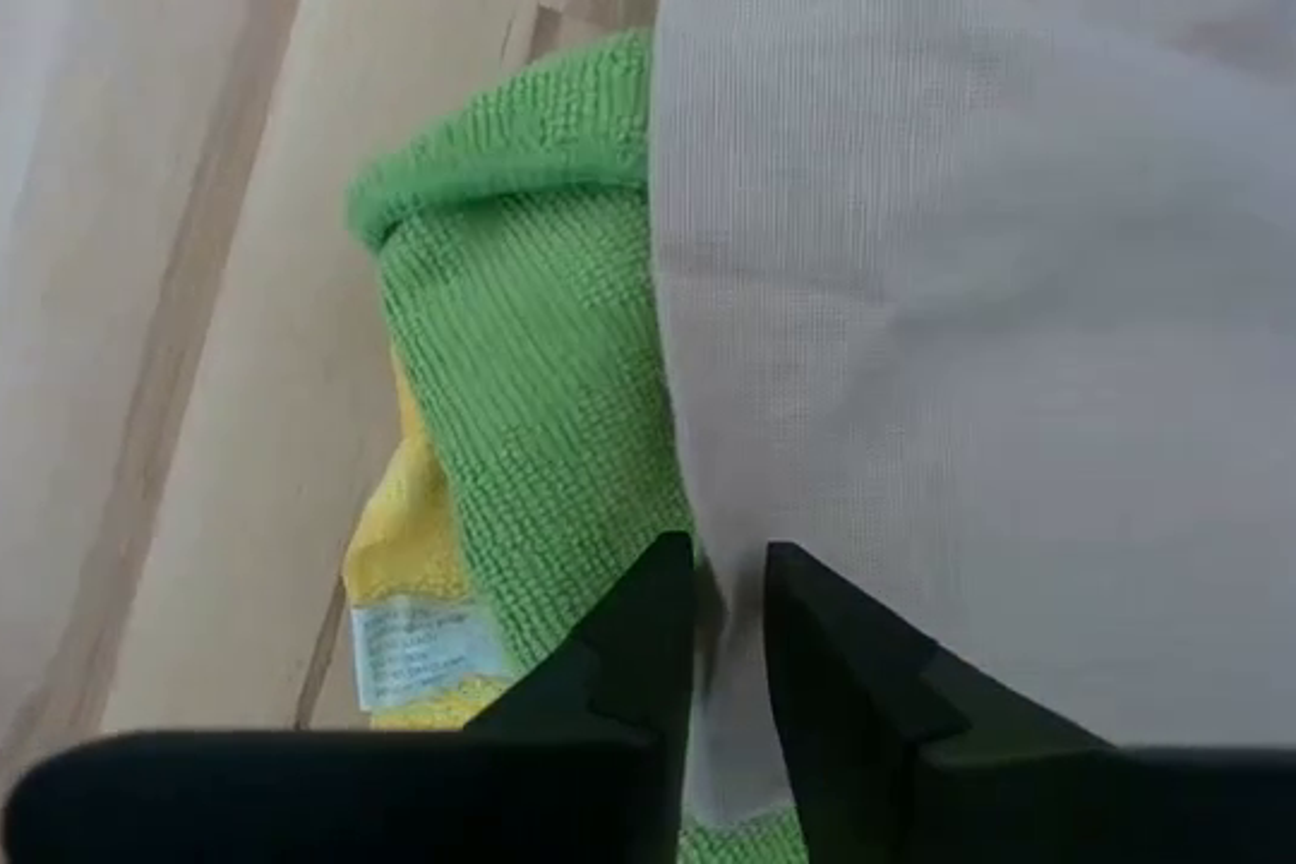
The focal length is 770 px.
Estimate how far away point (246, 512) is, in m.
0.158
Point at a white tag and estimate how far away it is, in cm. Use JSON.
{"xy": [423, 639], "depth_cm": 13.8}
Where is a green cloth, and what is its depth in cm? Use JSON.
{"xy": [498, 214], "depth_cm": 11.8}
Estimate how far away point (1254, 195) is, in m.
0.118
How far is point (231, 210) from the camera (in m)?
0.153
